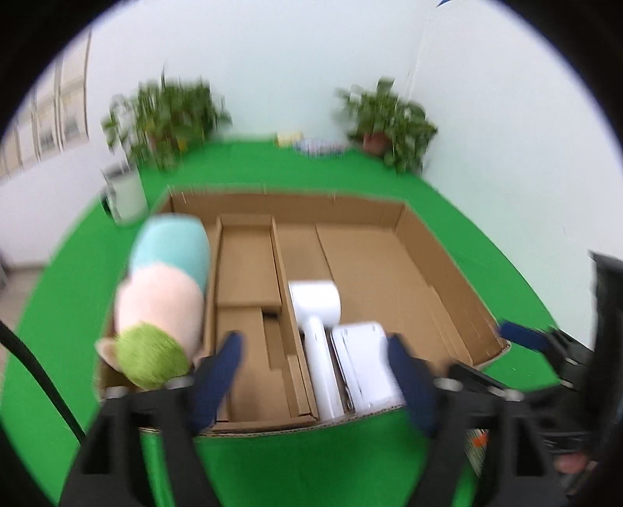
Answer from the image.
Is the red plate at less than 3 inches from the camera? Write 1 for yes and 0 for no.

There isn't a red plate in this view.

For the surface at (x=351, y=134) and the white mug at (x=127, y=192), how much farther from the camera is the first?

28.5 inches

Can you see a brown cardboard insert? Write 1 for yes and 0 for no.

1

